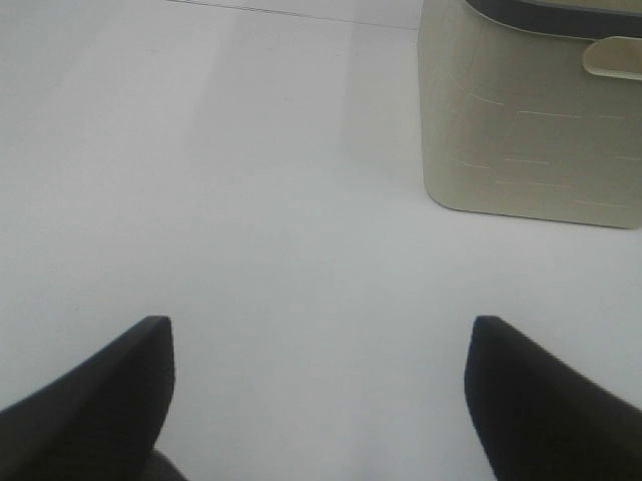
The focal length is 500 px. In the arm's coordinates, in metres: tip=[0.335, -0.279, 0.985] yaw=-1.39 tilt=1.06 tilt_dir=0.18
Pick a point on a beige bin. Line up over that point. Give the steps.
Beige bin: pixel (532, 120)
Spot straight below the gripper: below the image
Offset right in the image ≈ 0.164 m
Offset up in the image ≈ 0.248 m
Image right, in the arm's axes = (cos(yaw), sin(yaw)) = (cos(-1.39), sin(-1.39)) = (0.180, -0.984)
Image up, in the arm's axes = (-sin(yaw), cos(yaw)) = (0.984, 0.180)
Move = offset right × image right + offset up × image up = 0.164 × (0.180, -0.984) + 0.248 × (0.984, 0.180) = (0.274, -0.117) m
Goal = tip + move = (0.335, -0.279) + (0.274, -0.117) = (0.609, -0.396) m
Length of the move = √(0.274² + (-0.117)²) = 0.298 m
Lined up before moving (within 0.02 m)? 0.298 ≥ 0.02, so no
